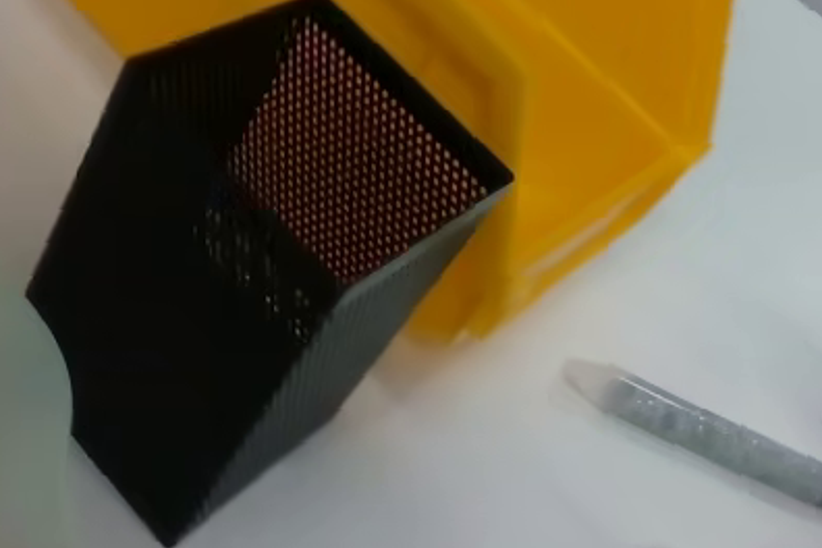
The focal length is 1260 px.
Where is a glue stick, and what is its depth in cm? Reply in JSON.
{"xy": [737, 443], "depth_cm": 42.6}
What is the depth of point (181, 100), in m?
0.31
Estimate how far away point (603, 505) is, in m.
0.40
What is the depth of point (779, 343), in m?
0.49
